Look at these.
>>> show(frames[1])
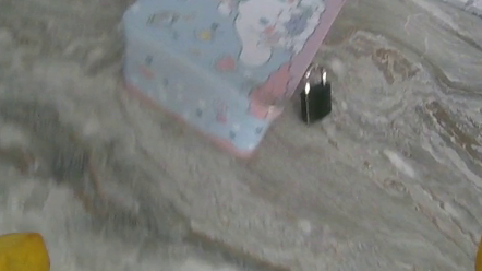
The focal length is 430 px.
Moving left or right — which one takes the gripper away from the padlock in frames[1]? left
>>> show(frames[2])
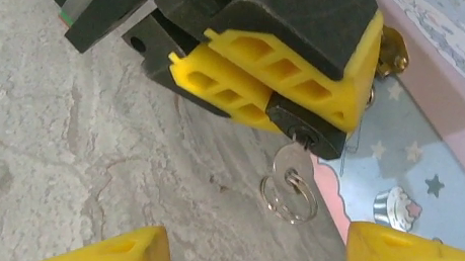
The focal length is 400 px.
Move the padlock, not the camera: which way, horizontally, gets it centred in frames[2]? left
